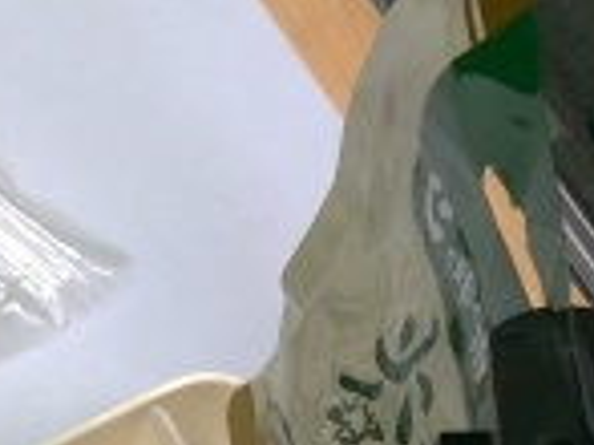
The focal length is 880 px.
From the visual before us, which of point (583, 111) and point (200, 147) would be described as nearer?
point (200, 147)

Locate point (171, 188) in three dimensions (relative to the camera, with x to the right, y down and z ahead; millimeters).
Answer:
(-50, -13, 391)

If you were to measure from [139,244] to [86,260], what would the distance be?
0.072 feet

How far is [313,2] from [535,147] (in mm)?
397

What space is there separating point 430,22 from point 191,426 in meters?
0.220

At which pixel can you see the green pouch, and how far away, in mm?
[381, 362], 156 mm

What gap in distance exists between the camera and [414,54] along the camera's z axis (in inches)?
5.37

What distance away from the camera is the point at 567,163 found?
1408 millimetres

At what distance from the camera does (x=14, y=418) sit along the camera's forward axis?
1.077 feet

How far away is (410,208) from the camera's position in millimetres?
142

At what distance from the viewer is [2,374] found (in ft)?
1.098

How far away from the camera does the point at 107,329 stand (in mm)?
353

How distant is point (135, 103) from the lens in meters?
0.407

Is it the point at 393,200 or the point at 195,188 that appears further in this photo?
the point at 195,188

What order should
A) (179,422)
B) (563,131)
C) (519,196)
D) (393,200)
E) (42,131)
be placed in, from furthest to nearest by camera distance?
(563,131) → (42,131) → (179,422) → (393,200) → (519,196)

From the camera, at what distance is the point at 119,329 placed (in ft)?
1.161

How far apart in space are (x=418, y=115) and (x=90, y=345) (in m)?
0.240

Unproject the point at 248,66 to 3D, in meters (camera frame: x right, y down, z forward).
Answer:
(-0.020, -0.072, 0.434)
